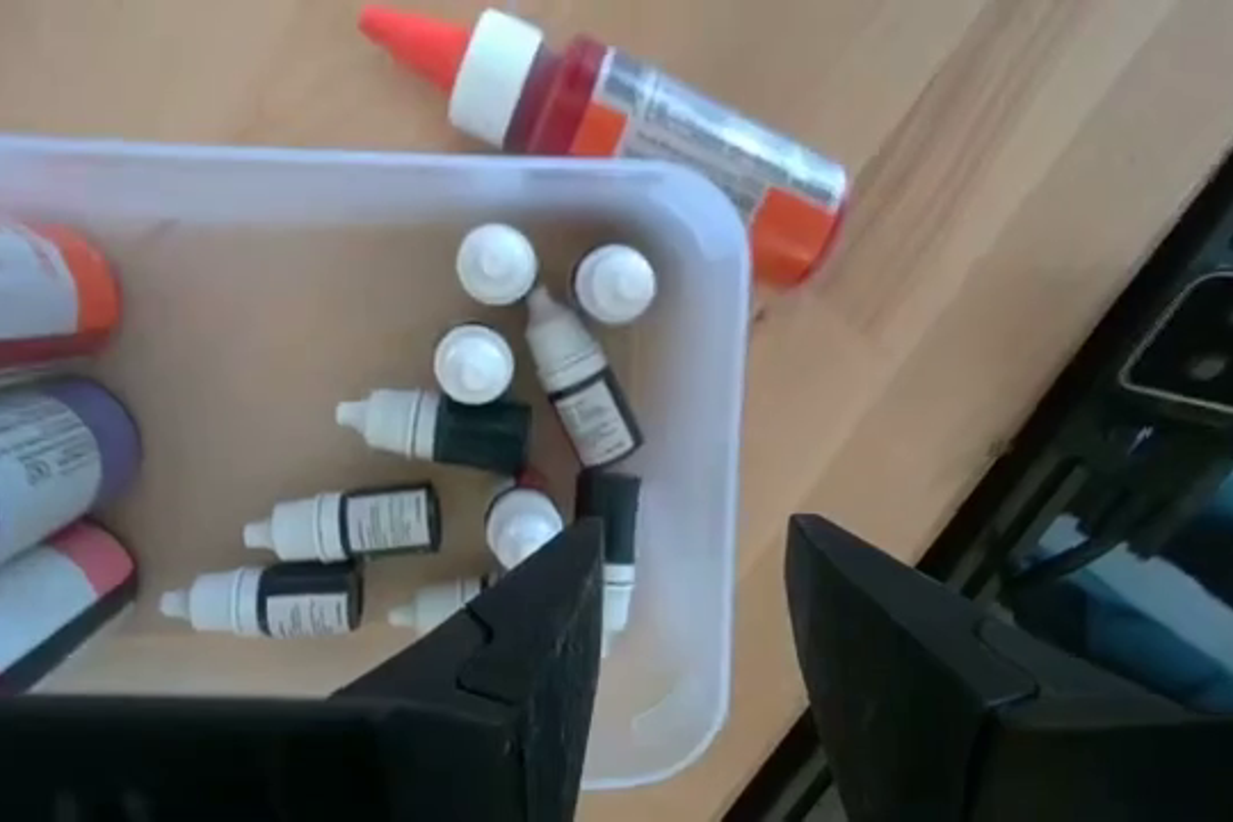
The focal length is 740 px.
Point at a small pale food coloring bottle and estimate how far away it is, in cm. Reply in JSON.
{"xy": [336, 526], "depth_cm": 18.4}
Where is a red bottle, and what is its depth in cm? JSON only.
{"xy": [576, 101], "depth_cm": 16.5}
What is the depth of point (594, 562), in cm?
8.8
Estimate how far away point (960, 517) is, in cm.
23.9
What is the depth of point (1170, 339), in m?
0.214
